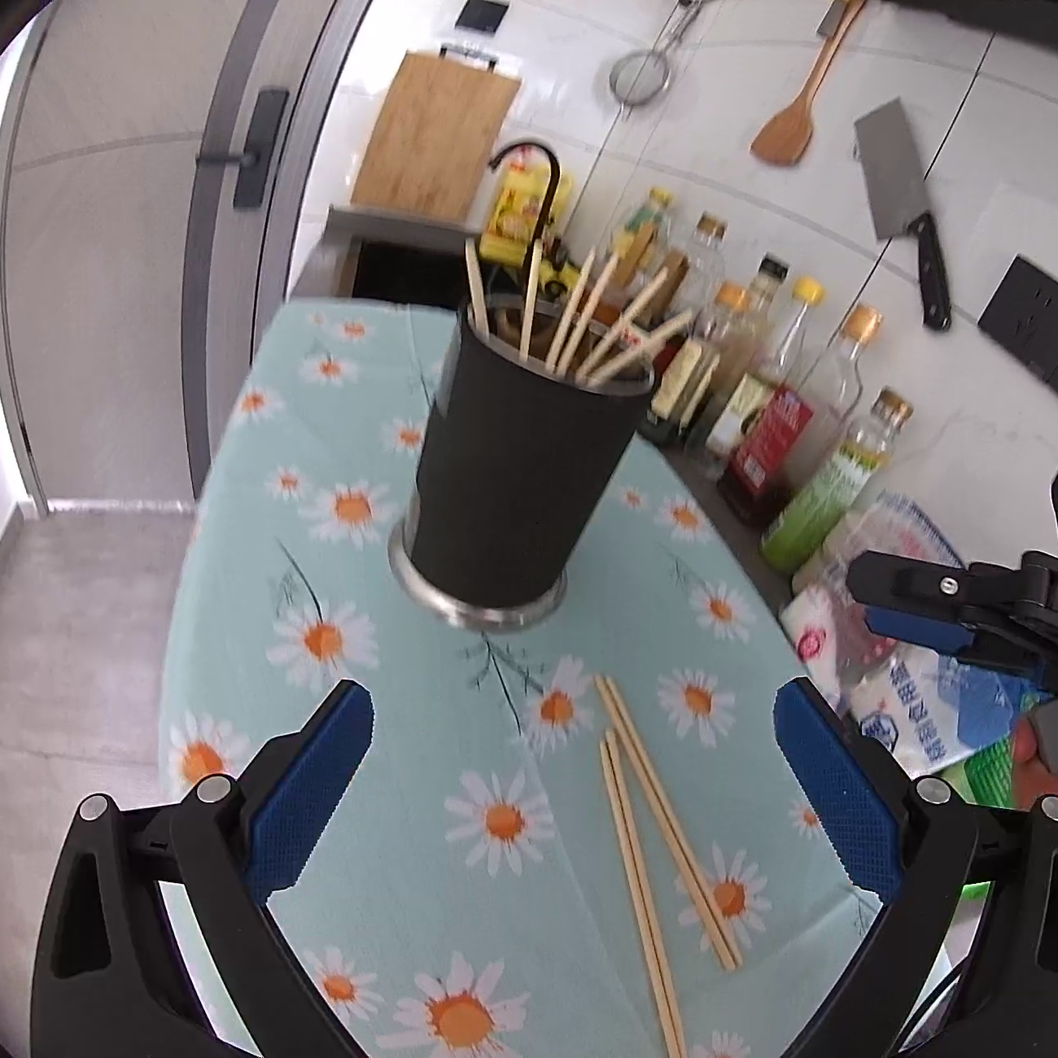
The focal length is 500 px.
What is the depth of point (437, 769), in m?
0.222
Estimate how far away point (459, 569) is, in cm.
27.2
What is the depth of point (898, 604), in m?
0.147
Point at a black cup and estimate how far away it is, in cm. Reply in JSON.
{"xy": [522, 449], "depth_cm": 22.0}
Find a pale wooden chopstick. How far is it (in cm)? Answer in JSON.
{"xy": [613, 769], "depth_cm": 25.7}
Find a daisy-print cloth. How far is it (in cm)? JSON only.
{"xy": [459, 912], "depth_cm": 17.4}
